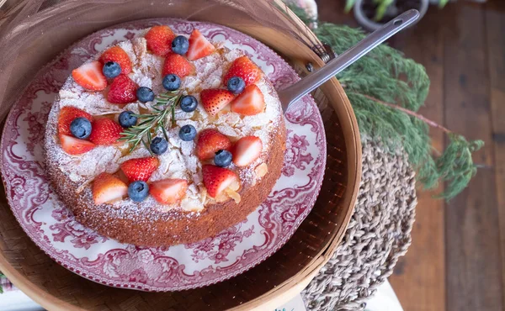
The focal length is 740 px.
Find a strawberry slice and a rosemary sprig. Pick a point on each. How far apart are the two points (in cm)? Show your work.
Strawberry slice: at (168, 190), depth ≈ 60.7 cm
Rosemary sprig: at (152, 121), depth ≈ 62.9 cm
Offset in the image plane ≈ 6.0 cm
Depth offset = 62.9 - 60.7 = 2.2 cm
Total distance = √(offset in the image plane² + depth offset²) = √(6.0² + 2.2²) = 6.4 cm
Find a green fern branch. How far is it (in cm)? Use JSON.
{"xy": [397, 108], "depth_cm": 85.5}
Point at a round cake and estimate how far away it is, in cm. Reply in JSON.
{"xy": [164, 139], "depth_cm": 62.2}
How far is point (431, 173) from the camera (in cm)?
91.6
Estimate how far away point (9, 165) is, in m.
0.66
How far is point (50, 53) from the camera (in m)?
0.73
